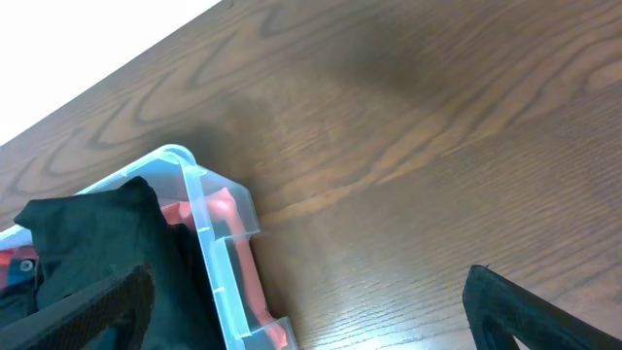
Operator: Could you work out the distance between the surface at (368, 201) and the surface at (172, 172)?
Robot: 0.209 meters
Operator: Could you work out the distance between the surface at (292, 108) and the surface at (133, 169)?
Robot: 0.196 meters
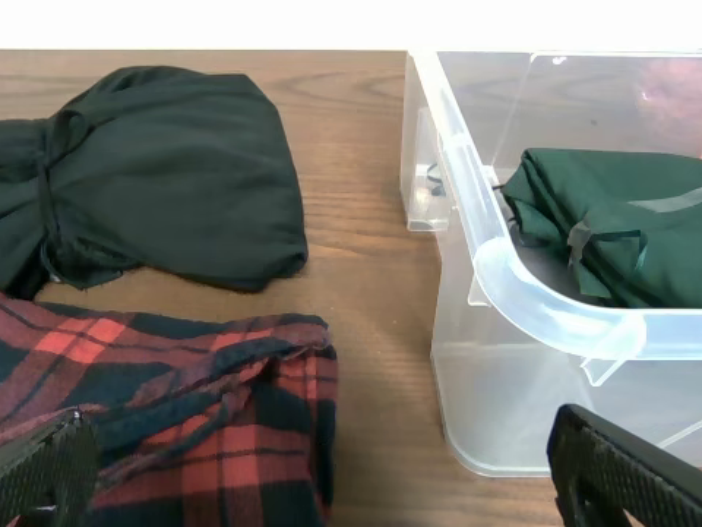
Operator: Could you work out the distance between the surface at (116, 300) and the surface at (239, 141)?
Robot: 0.133 meters
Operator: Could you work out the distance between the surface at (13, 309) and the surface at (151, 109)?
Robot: 0.183 meters
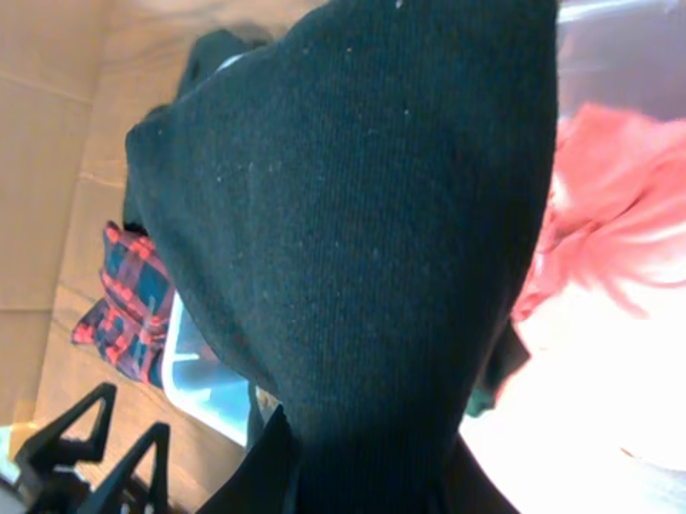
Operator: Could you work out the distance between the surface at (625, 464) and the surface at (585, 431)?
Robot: 0.028 meters
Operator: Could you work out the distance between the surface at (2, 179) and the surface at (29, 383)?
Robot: 0.383 meters
